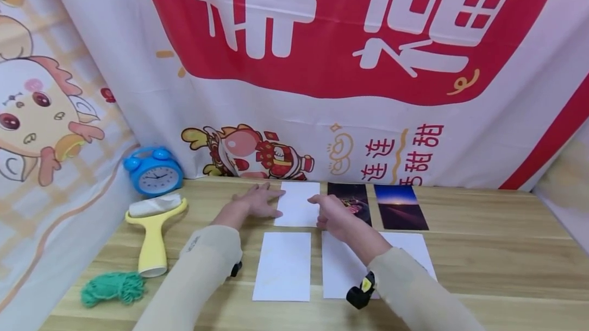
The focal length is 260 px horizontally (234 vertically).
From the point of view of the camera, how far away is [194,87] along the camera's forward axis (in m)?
0.57

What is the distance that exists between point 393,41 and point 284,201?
0.45 metres

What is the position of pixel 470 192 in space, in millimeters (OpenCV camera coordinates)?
(469, 82, 664)

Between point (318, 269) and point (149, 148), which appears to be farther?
point (149, 148)

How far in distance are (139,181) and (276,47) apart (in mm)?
465

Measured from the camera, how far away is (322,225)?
551 millimetres

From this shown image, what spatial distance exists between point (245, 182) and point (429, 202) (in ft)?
1.59

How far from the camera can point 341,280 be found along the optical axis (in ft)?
1.62

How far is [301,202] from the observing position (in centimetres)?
65.0

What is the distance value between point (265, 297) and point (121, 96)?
1.730 ft

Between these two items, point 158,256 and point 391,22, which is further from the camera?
point 158,256

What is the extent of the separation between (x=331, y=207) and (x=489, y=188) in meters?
0.51

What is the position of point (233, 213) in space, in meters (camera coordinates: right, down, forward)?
(-0.110, 0.097, 0.491)

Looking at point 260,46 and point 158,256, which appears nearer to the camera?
point 260,46

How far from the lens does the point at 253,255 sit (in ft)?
1.78

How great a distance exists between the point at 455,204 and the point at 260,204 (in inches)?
19.01

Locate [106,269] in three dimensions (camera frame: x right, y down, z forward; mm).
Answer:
(-363, 223, 537)

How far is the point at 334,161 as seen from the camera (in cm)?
65.1

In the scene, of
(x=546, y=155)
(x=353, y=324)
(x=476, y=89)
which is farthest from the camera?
(x=546, y=155)

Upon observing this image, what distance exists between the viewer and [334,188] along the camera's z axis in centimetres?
68.7

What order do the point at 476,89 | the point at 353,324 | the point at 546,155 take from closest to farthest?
the point at 353,324 < the point at 476,89 < the point at 546,155

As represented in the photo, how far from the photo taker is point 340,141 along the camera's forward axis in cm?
60.9

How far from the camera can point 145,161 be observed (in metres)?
0.64
